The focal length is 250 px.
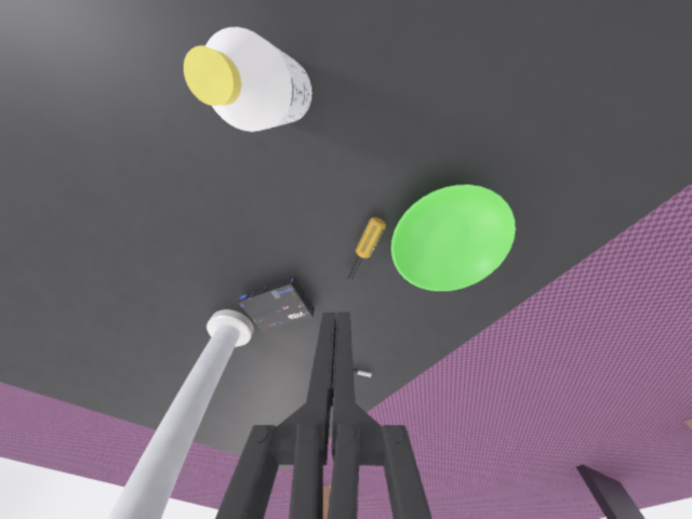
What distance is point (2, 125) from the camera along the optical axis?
35.0cm

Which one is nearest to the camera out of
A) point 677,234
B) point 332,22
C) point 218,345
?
point 332,22

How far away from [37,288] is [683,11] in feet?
3.449

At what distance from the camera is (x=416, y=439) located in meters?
2.093

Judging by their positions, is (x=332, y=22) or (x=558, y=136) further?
(x=558, y=136)

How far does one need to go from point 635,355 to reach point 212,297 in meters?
2.225

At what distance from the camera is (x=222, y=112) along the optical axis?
0.204 m

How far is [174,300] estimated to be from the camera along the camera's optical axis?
50.8 centimetres

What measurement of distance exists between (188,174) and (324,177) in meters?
0.203

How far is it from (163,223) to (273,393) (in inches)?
19.43

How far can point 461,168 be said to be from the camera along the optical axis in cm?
35.5

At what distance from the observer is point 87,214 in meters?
0.416

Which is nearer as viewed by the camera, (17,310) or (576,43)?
(576,43)

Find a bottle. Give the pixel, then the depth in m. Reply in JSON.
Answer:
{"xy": [253, 82], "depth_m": 0.180}

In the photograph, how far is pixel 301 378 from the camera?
2.065 ft

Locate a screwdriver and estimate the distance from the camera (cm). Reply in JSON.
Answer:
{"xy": [368, 241], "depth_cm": 39.2}

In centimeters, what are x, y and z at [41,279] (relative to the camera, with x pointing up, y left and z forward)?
(-3.9, 59.5, 49.4)

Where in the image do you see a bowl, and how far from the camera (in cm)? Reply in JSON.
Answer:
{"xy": [453, 238], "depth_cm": 40.8}

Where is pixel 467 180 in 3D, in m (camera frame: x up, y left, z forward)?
(0.114, -0.175, 0.363)

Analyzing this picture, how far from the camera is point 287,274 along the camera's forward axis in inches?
18.23

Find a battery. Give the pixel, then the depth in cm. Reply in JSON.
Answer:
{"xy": [362, 372], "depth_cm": 59.3}

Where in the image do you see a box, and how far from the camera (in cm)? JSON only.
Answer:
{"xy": [277, 304], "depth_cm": 46.7}
